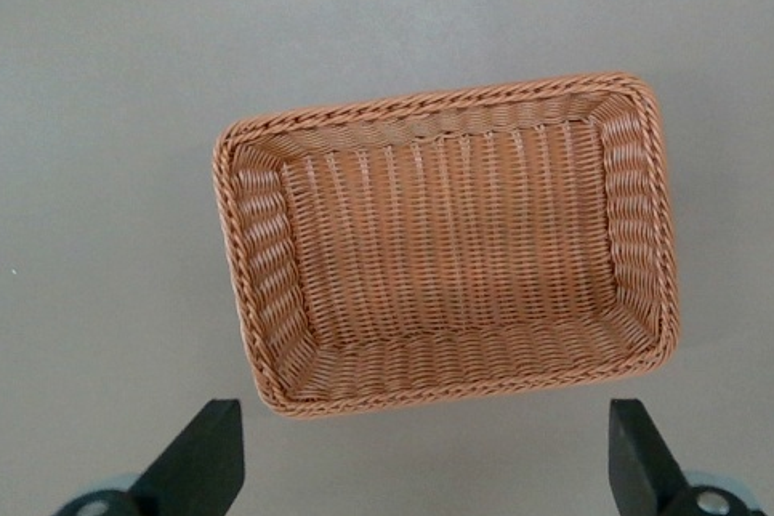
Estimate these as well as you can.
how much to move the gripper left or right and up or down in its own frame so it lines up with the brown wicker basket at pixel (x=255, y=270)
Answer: Shift 6.2 inches left and 1.5 inches down.
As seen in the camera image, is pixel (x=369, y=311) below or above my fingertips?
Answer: Pixel (x=369, y=311) appears above the fingertips in the camera image.
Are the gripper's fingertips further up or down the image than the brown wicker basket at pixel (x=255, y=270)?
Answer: The gripper's fingertips are further down in the image.
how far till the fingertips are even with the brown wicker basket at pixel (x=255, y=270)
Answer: Approximately 12.7 inches.
